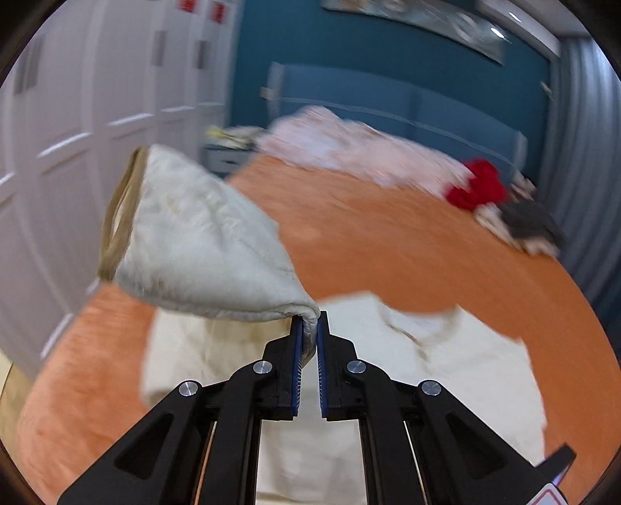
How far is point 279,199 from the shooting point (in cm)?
77.4

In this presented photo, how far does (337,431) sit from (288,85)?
1.73 m

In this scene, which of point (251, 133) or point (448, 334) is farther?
point (251, 133)

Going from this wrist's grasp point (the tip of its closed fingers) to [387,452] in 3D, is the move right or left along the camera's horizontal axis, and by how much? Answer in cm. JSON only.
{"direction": "right", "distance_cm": 1.8}

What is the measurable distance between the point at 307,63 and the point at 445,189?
1214 mm

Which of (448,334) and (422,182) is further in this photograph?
(422,182)

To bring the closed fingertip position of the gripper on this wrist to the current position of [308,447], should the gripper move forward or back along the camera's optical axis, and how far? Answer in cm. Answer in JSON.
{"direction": "forward", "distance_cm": 7.6}

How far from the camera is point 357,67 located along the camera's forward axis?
1176 mm

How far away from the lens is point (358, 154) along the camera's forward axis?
1.08 m

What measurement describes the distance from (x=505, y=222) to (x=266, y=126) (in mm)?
1641

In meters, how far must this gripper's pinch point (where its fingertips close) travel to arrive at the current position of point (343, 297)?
0.33

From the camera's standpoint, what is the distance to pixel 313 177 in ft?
3.28

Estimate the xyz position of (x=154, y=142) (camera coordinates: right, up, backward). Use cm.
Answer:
(-85.1, 63.4, -97.2)

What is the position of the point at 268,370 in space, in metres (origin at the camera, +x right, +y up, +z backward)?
(-0.014, -0.036, -0.071)

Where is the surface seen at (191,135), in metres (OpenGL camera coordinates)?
(-0.800, 0.824, -1.287)

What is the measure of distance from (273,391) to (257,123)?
1883 mm

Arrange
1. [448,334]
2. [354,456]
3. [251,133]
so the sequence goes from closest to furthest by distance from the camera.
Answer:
[354,456]
[448,334]
[251,133]

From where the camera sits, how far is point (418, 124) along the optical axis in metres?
1.29

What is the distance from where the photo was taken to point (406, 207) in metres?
0.87

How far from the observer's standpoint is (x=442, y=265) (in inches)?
22.86

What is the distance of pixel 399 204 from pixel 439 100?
1034 millimetres

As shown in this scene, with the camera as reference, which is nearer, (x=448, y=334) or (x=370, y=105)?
(x=448, y=334)

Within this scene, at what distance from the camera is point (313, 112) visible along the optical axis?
1224 millimetres

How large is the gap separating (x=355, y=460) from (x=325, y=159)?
1.16 metres

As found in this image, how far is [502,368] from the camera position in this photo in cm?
28.2

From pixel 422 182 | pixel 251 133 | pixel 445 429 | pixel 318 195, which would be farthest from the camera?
pixel 251 133

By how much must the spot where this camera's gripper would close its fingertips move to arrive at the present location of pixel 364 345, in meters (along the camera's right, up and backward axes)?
(0.078, -0.092, -0.204)
